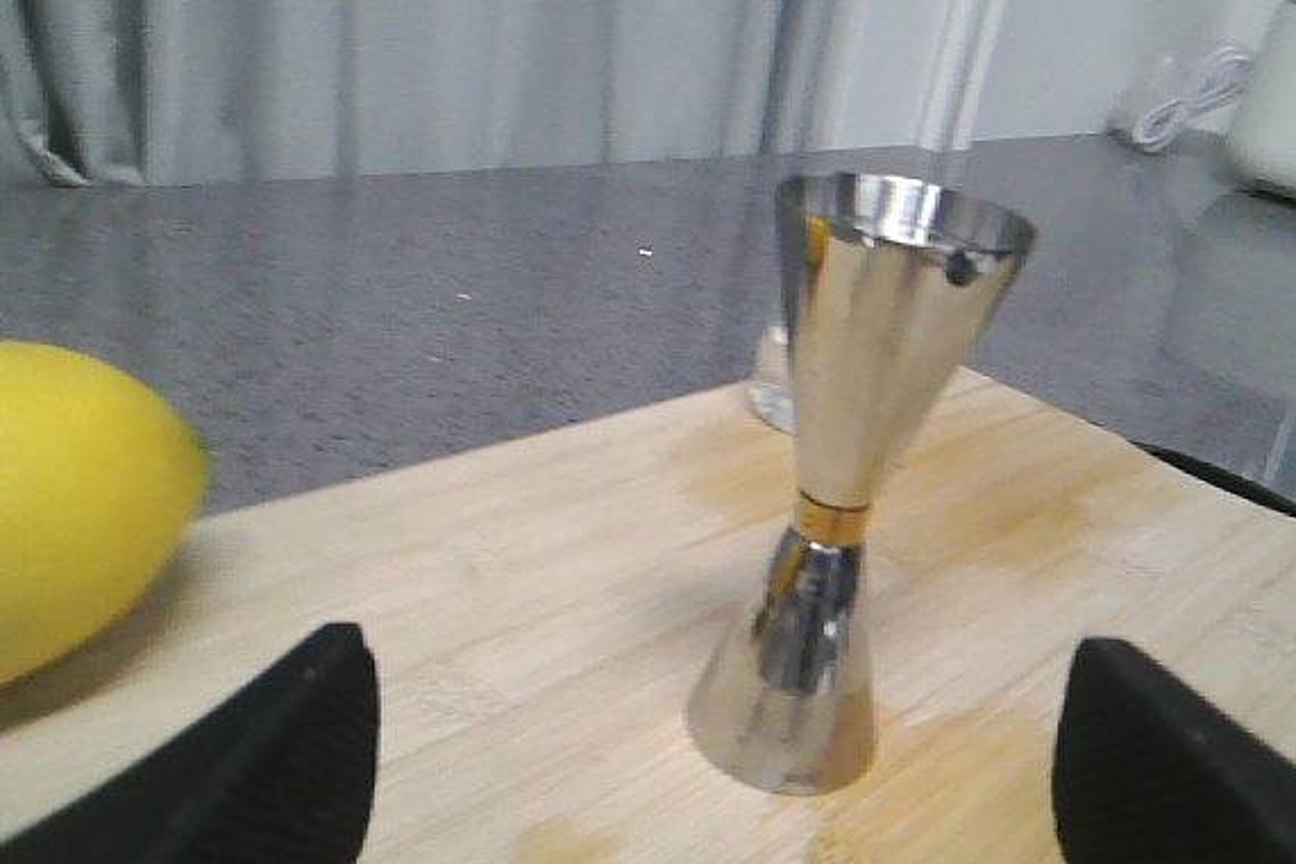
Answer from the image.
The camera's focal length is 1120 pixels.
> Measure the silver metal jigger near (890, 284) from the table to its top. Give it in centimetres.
11.3
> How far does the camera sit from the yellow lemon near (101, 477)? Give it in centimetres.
20.0
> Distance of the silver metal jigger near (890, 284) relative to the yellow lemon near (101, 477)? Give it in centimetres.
14.3
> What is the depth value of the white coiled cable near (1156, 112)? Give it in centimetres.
117.6
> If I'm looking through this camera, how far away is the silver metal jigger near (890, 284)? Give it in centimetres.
17.9
